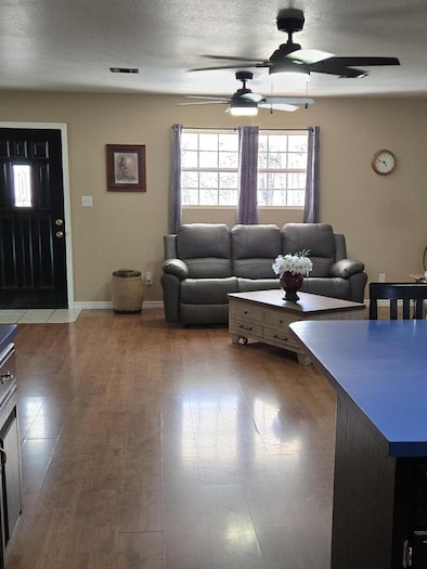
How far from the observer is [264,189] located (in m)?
8.52

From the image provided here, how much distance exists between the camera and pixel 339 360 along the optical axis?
2.07m

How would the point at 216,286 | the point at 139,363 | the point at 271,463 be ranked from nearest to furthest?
the point at 271,463 → the point at 139,363 → the point at 216,286

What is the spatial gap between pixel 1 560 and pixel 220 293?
4964 mm

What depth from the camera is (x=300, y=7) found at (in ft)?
13.6

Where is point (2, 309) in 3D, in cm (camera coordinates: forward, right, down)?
(827, -247, 30)

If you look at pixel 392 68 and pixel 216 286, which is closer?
pixel 392 68

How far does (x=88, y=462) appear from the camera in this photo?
3642mm

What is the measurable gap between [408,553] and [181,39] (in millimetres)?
4353

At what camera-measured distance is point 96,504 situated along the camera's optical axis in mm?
3129

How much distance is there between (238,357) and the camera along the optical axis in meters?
5.98

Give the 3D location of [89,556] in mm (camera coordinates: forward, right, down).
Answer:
(2664, -483, 1059)

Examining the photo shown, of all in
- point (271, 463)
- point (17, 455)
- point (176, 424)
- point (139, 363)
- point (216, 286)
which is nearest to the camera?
point (17, 455)

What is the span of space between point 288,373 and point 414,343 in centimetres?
315

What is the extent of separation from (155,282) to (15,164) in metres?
2.06

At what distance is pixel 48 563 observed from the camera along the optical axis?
2617mm

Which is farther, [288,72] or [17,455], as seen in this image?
[288,72]

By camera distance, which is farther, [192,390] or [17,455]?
[192,390]

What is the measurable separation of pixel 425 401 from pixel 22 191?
23.6 ft

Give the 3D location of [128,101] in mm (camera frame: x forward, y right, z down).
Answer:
(8166, -967, -2084)

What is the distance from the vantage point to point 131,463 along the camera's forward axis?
3618 mm

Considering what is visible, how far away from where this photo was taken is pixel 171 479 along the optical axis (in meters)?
3.39

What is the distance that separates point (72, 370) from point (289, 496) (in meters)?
2.81
